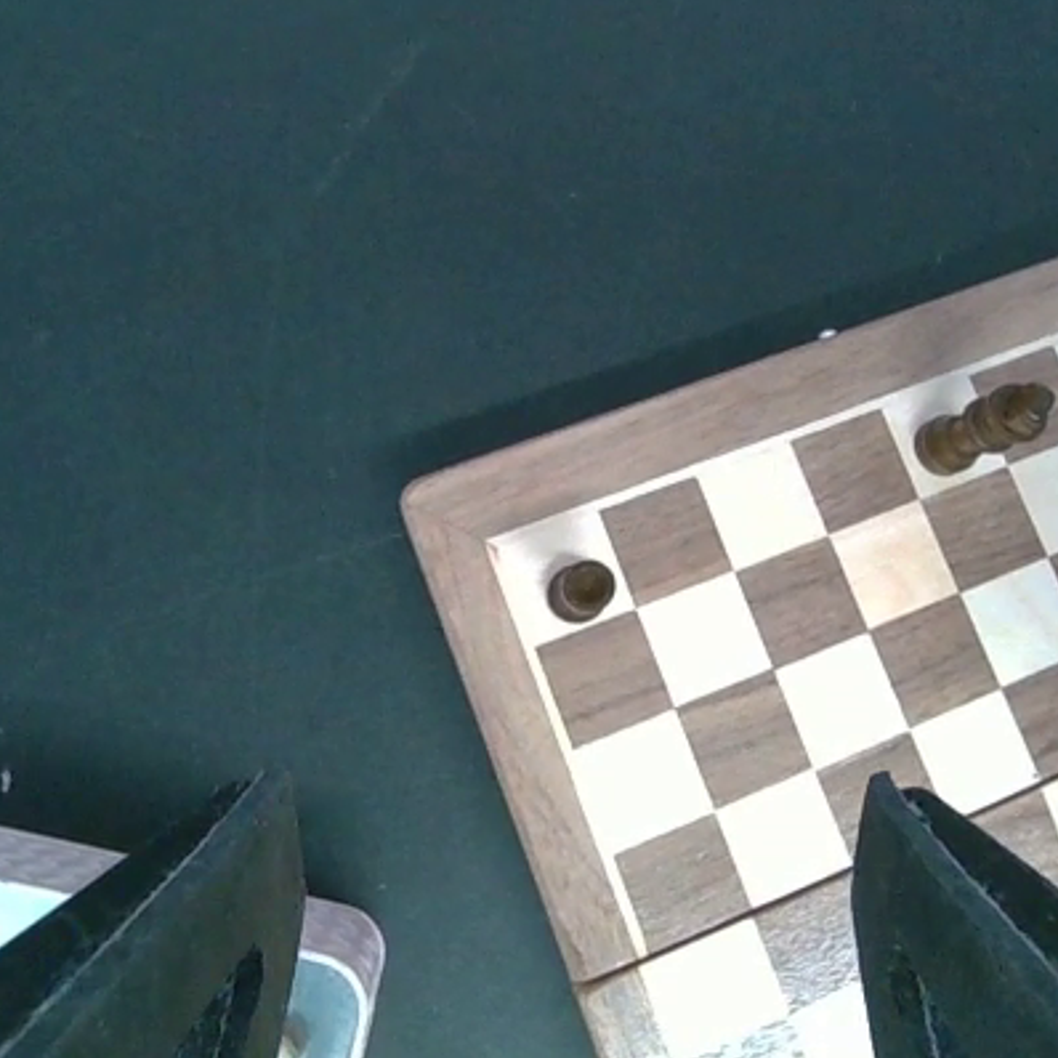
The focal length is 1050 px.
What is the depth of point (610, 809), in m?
0.284
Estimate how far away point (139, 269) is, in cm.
32.2
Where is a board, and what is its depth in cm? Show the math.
Location: (833, 612)
Endpoints: (835, 337), (1006, 804)
Size in the image = sqrt((1006 - 835)**2 + (804 - 337)**2) = 497 px
Real size ~ 14.4 cm
Distance from the camera = focal length * real size / size in the image = 1050 * 14.4 / 497 = 30.4 cm
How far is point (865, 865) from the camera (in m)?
0.093
